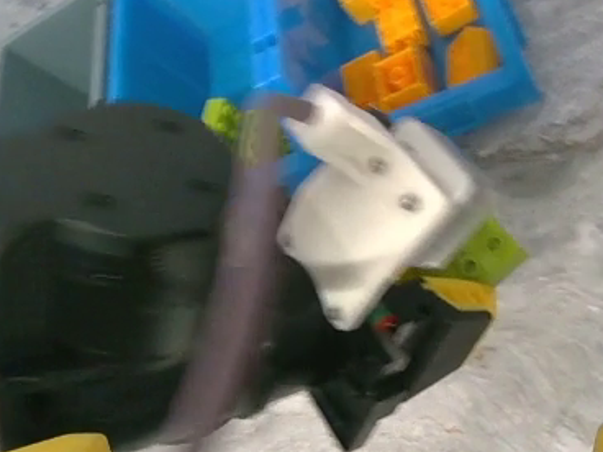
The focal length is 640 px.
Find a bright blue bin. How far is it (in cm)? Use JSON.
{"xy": [228, 10], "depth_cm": 60.7}
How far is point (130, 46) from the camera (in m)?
0.531
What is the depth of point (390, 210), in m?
0.222
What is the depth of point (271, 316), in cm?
22.8
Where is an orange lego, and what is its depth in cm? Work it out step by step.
Position in the image: (405, 71)
Endpoints: (376, 89), (431, 65)
Size in the image = √((431 - 376)² + (89 - 65)²) = 60 px
Physical size ≈ 4.3 cm
Distance = focal length × physical size / size in the image = 640 × 4.3 / 60 = 45.9 cm
